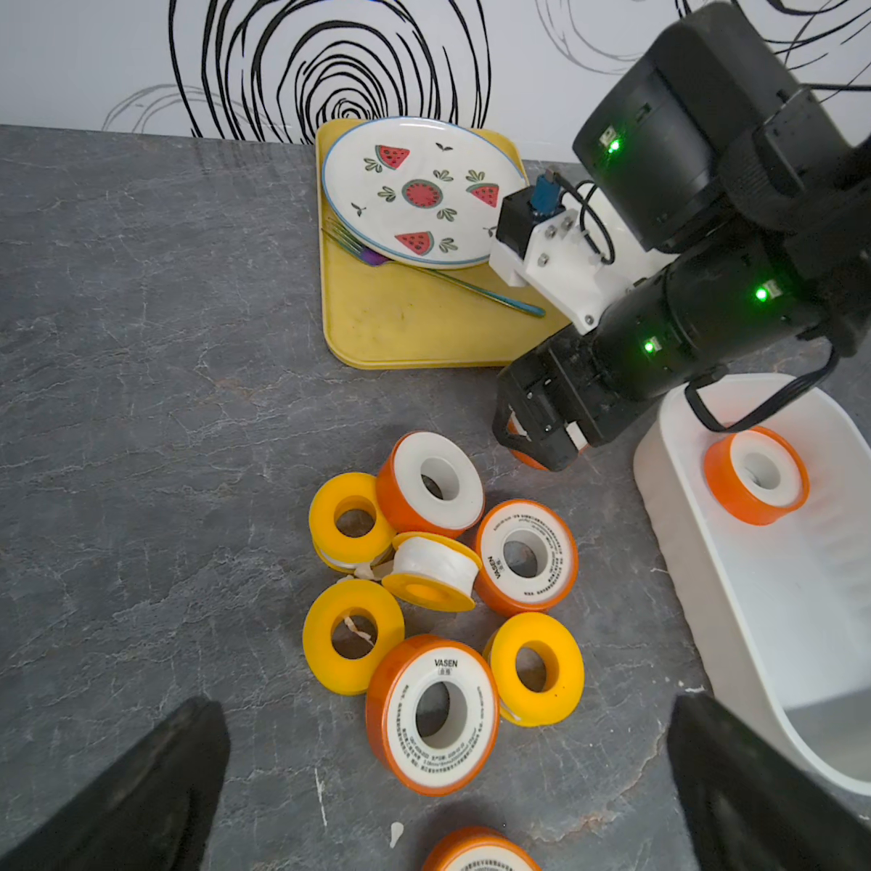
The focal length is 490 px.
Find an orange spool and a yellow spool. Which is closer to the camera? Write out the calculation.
Orange spool: at (757, 497), depth ~ 36.3 cm
Yellow spool: at (534, 630), depth ~ 30.0 cm
Compare the depths: 30.0 < 36.3
Closer: yellow spool
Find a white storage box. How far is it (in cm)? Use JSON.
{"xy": [849, 657], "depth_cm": 34.5}
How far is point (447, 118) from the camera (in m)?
0.546
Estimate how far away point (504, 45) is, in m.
0.500
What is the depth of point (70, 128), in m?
0.485
